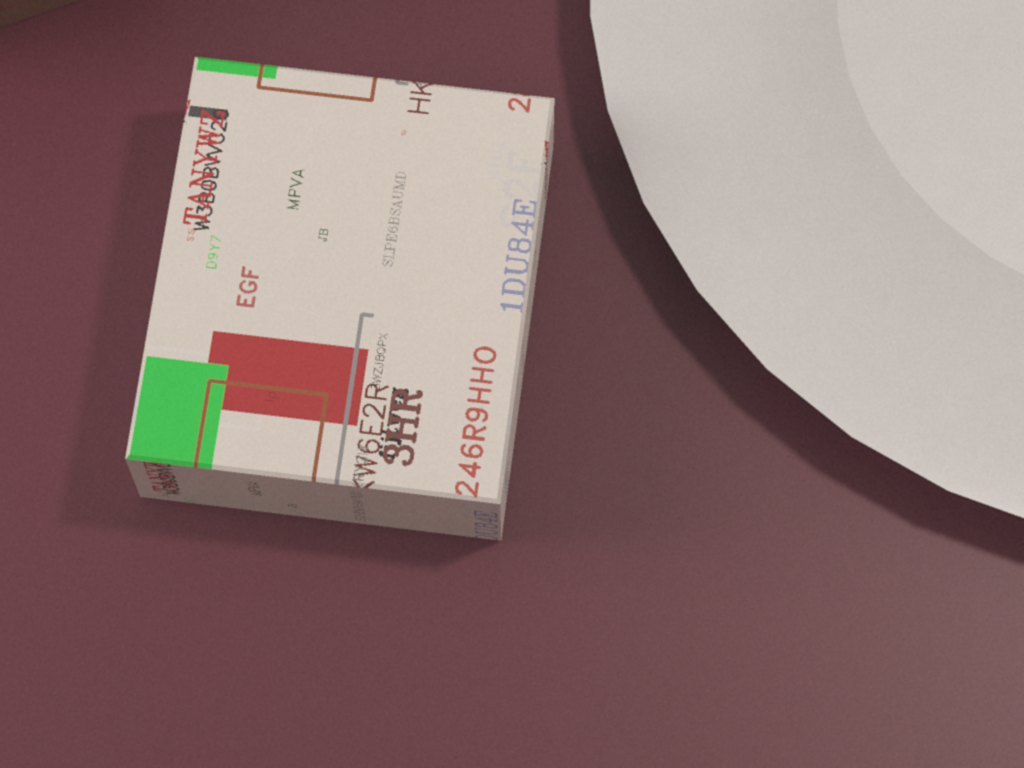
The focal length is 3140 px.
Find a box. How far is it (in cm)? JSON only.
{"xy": [344, 299], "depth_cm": 63.9}
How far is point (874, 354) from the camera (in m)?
0.65
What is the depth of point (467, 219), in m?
0.65
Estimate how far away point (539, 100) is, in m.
0.65
